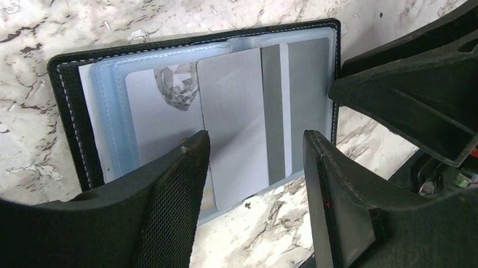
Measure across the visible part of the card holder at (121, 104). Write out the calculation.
Physical size ≈ 15.9 cm
Edge pixels: (69, 145), (335, 109)
Apparent size = √((335 - 69)² + (145 - 109)²) = 268 px
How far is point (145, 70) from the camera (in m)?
0.142
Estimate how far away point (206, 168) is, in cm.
13.6
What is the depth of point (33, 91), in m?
0.121
